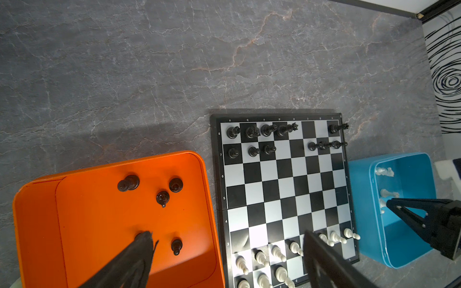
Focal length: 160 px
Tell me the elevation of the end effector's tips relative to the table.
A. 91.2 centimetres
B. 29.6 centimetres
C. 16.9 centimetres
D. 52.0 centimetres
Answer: C
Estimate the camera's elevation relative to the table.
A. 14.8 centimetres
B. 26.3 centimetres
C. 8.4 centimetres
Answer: B
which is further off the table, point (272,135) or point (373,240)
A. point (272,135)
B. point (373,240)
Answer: B
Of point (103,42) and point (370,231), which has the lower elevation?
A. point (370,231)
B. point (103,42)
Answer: B
